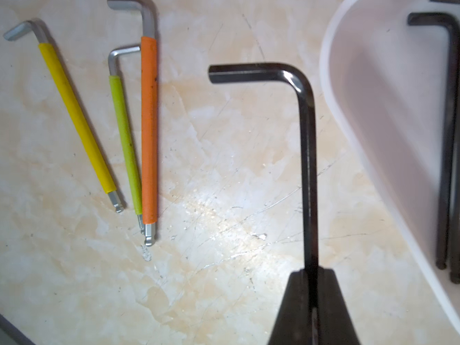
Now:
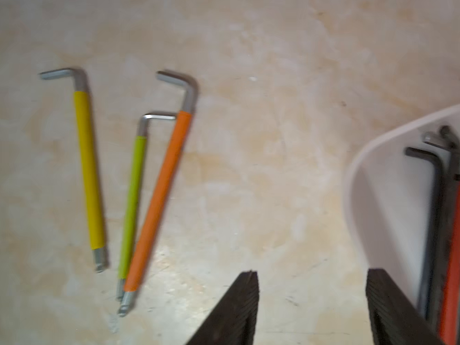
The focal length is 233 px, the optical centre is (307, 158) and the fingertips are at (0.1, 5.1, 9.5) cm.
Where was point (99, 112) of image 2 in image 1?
[70, 62]
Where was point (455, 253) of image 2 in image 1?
out of view
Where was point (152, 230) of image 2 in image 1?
[152, 167]
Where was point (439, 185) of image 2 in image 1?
[456, 55]
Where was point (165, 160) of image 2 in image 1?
[142, 95]
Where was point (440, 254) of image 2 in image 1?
out of view
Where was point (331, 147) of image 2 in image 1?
[316, 38]
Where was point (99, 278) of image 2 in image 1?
[122, 217]
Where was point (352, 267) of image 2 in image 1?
[359, 168]
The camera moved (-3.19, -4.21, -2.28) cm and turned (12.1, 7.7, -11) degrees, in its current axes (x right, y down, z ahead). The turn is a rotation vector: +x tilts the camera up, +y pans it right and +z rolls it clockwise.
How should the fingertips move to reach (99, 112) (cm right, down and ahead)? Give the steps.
Same point in image 1: (70, 62)
Lens distortion: small
Corrected for the turn = (70, 62) rotated by (-12.1, -7.7, 11) degrees = (43, 58)
Shift in x = 43 - 99 = -56 px
Pixels from centre = 43 - 307 = -264 px
Depth = (focal length * move right - pixels from centre * move ahead) / shift = (233 * (-3.19) - (-264) * (-2.28)) / (-56) = (-743.27 - 601.92) / (-56) = -1345.19 / (-56) = 24.0 cm
Right of the camera ≈ -21.6 cm
Down from the camera ≈ -4.4 cm
Offset = (right, down, depth) - fingertips = (-21.6, -4.4, 24.0) - (0.1, 5.1, 9.5) = (-21.7, -9.5, 14.5) cm
Between the fingers? no
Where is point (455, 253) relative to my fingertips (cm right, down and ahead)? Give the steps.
Same point in image 1: out of view, so can't triangulate
Depth ≈ 22.8 cm
Right of the camera ≈ 14.5 cm
Down from the camera ≈ 8.7 cm
Offset = (right, down, depth) - fingertips = (14.5, 8.7, 22.8) - (0.1, 5.1, 9.5) = (14.4, 3.6, 13.3) cm
Between the fingers? no
